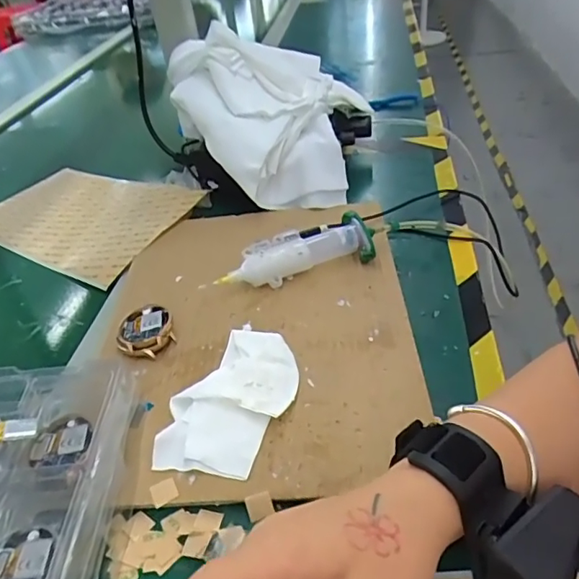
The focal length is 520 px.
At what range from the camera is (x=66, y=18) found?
159.8 cm

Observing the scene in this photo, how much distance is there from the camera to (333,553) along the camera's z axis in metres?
0.207

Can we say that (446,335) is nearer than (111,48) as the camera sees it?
Yes

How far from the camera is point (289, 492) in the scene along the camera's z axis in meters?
0.315

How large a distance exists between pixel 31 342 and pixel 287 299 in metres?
0.241

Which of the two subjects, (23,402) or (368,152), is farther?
(368,152)

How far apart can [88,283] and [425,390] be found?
1.128 ft

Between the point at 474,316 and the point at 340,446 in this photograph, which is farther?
the point at 474,316

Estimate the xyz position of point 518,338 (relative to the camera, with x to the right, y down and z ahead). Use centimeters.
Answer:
(65.5, 14.1, 149.6)

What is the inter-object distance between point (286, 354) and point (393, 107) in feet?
1.773

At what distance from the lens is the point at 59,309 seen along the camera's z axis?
1.657 feet

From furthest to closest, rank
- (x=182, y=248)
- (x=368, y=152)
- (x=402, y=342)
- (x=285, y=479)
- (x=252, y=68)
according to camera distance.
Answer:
(x=368, y=152) > (x=252, y=68) > (x=182, y=248) > (x=402, y=342) > (x=285, y=479)

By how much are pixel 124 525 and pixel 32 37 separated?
1.917 metres

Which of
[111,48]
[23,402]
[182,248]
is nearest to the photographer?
[23,402]

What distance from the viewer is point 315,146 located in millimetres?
556

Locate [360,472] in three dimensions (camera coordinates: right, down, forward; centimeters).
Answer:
(4.3, 11.2, 32.0)

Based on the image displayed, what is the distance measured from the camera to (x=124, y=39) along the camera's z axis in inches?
61.56

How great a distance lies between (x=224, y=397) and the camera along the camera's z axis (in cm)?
35.6

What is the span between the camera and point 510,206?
184.0 centimetres

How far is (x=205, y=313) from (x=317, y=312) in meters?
0.095

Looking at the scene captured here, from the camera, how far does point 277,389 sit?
36.3 cm

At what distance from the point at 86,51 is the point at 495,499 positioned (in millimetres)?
1841

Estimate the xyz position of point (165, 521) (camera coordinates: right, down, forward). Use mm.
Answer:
(-75, 141, 317)
